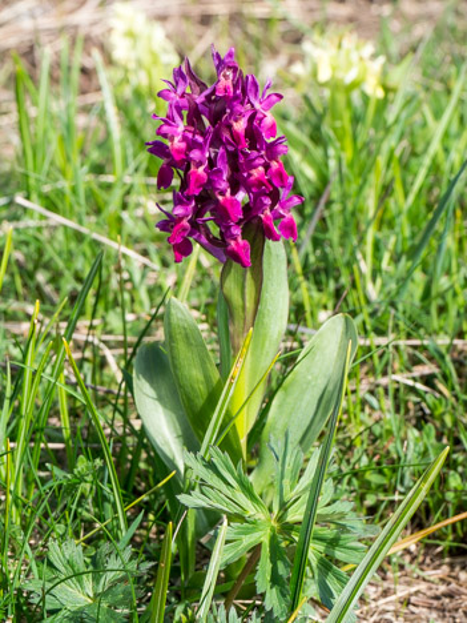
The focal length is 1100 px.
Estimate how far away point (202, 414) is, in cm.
36.9
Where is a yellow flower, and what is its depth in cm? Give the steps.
Pixel: (343, 63)
Edges: (302, 48), (381, 75)
Size in the image = √((381 − 302)² + (75 − 48)²) = 83 px
Actual size ≈ 4.8 cm
Distance = focal length × actual size / size in the image = 1100 × 4.8 / 83 = 63.6 cm
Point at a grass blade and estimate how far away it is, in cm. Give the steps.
Pixel: (314, 498)
Edges: (290, 613), (349, 344)
Size in the image = √((349 − 290)² + (613 − 344)²) = 275 px
Actual size ≈ 8.0 cm
Distance = focal length × actual size / size in the image = 1100 × 8.0 / 275 = 32.0 cm
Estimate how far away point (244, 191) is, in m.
0.34
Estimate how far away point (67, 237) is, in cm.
57.1
